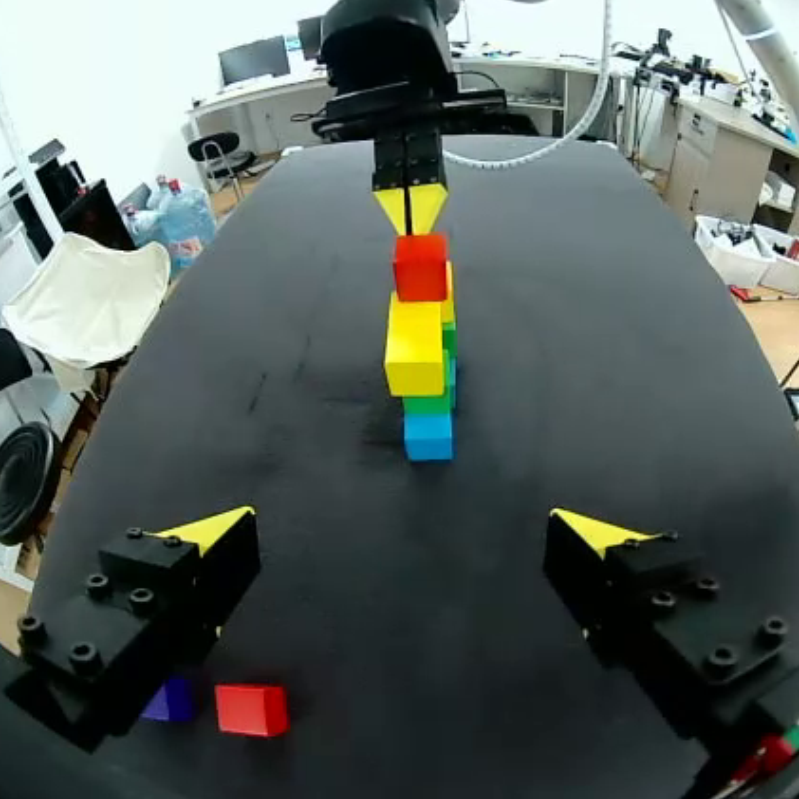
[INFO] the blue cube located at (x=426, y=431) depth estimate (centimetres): 25
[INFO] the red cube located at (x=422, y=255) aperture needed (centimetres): 3
